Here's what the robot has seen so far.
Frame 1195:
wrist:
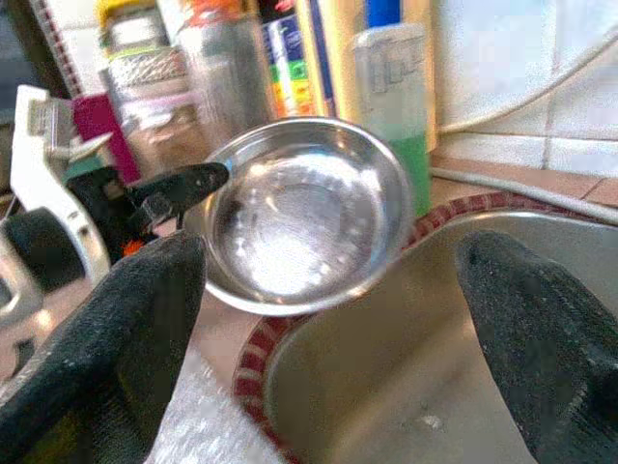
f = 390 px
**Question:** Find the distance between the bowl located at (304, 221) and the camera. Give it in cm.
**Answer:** It's about 28.0cm away.

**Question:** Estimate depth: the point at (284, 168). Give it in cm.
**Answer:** Approximately 30.1cm.

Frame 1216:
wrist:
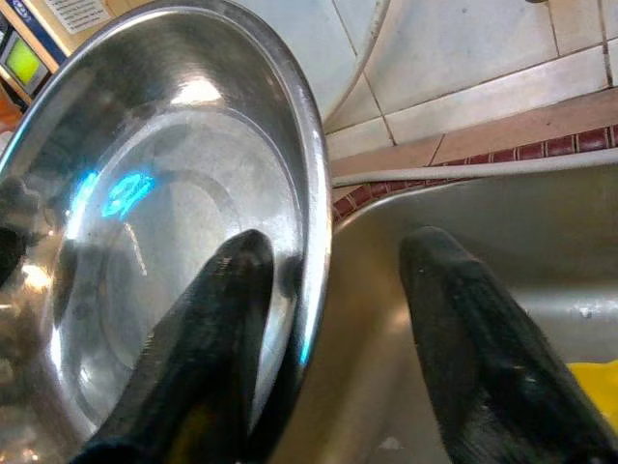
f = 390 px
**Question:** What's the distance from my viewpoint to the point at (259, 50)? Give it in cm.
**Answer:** It's roughly 10.1cm from the lens.

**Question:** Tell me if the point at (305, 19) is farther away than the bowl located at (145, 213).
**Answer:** yep

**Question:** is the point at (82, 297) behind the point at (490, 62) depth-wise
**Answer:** nope

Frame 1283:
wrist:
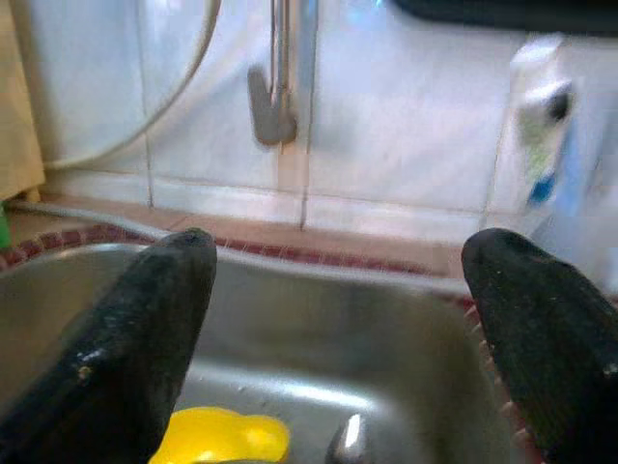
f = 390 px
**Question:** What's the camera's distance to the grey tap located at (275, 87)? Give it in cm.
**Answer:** 34.4cm from the camera.

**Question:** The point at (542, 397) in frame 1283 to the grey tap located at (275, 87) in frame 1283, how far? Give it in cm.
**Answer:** Somewhere around 32.3cm.

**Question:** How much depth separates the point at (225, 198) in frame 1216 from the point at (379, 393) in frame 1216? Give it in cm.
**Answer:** It's 22.5cm deeper.

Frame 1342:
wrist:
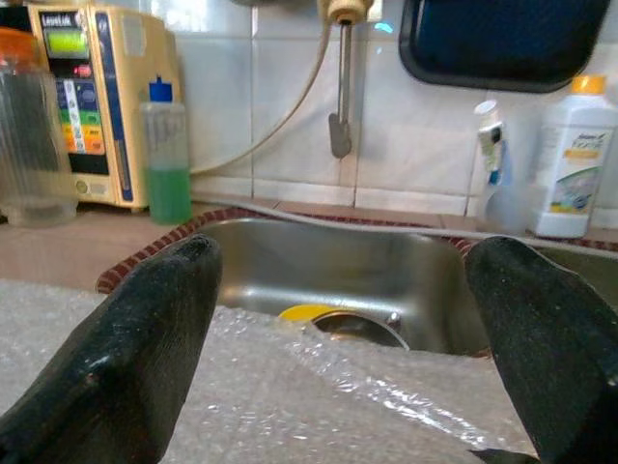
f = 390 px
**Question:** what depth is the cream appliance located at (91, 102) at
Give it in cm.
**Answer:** Maybe 53.7cm.

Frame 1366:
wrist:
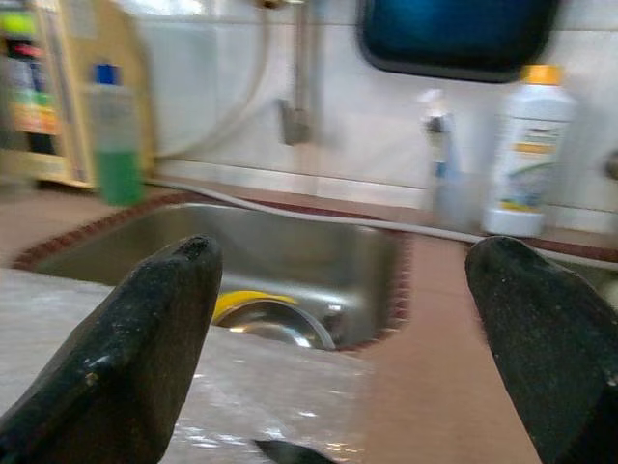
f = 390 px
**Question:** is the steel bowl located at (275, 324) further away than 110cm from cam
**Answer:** nope

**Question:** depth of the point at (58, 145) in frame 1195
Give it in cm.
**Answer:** The point at (58, 145) in frame 1195 sits about 22.4cm away.

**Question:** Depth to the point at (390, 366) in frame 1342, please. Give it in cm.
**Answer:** Somewhere near 25.8cm.

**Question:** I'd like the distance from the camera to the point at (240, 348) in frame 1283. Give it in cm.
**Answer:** 40.0cm, roughly.

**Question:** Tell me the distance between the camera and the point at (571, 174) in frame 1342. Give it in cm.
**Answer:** Close to 54.3cm.

